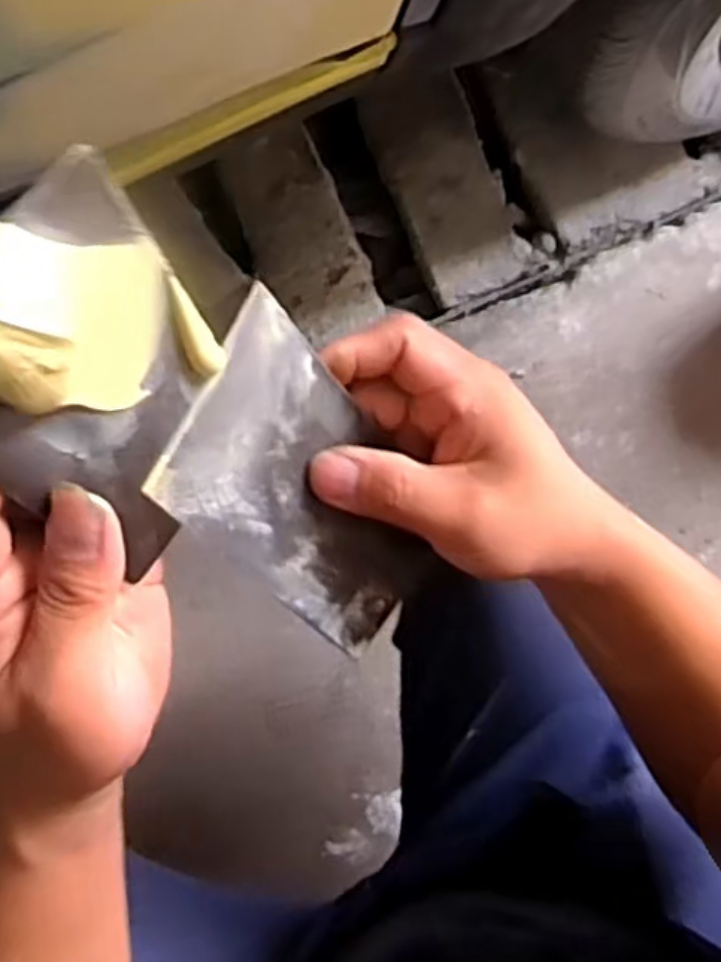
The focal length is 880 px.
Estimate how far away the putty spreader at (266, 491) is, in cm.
31.5
